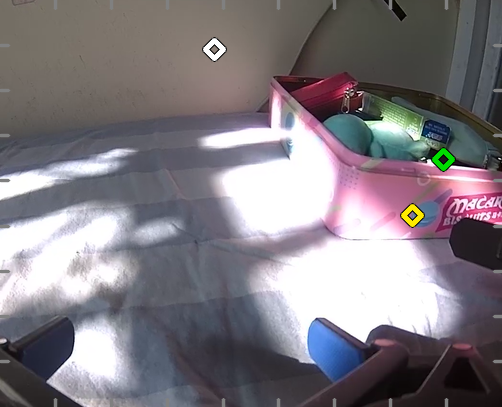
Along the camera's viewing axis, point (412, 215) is 27.7 cm out.
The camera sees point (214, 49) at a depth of 48.9 cm.
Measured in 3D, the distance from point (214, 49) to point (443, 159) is 34.2 cm.
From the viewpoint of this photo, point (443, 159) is 38.0 cm away.
